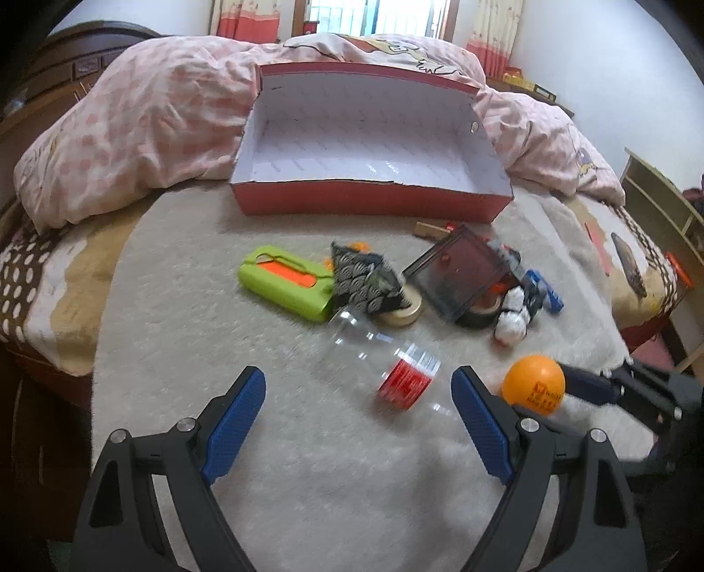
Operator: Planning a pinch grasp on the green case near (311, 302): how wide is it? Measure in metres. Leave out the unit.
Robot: 0.036
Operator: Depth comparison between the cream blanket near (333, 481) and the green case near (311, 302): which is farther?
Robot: green case
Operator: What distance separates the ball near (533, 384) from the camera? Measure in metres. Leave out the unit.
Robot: 0.115
